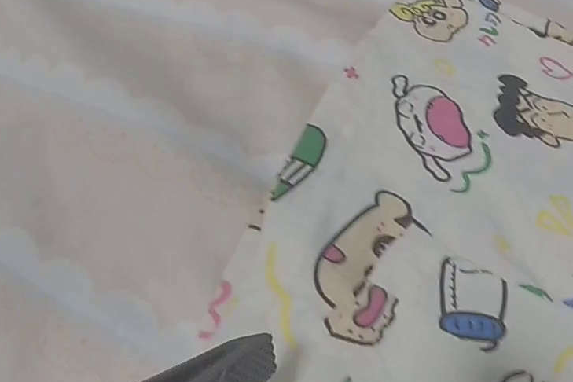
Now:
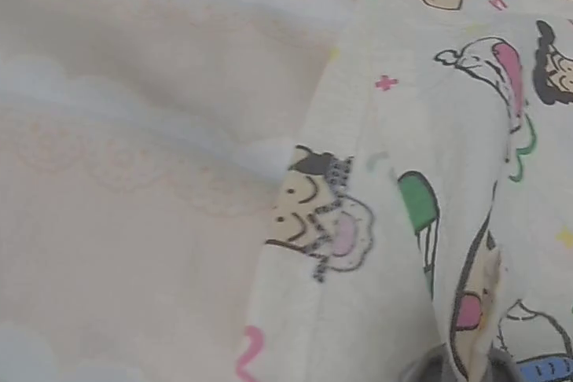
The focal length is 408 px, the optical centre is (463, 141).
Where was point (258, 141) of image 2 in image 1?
[261, 155]
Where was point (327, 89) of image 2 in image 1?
[318, 119]
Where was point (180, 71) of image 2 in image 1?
[213, 99]
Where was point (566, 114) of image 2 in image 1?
[528, 147]
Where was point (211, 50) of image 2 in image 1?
[238, 84]
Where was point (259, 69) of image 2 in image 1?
[272, 101]
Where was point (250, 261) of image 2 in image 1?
[234, 237]
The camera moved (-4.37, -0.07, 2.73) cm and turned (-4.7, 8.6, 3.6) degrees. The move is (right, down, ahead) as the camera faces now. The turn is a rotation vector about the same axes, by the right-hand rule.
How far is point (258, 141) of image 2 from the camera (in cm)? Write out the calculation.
In image 1: (261, 155)
Lens distortion: too large to triangulate
Depth by eye ~ 11.7 cm
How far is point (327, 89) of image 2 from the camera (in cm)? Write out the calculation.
In image 1: (318, 119)
Lens distortion: small
Corrected for the turn = (318, 119) rotated by (4.7, -8.6, -3.6) degrees = (241, 94)
Parallax in x = 241 - 327 = -86 px
Pixels from centre = 241 - 463 = -222 px
Depth = (focal length * move right - pixels from centre * move ahead) / parallax = (408 * (-4.37) - (-222) * 2.73) / (-86) = (-1782.96 - (-606.06)) / (-86) = -1176.9 / (-86) = 13.7 cm
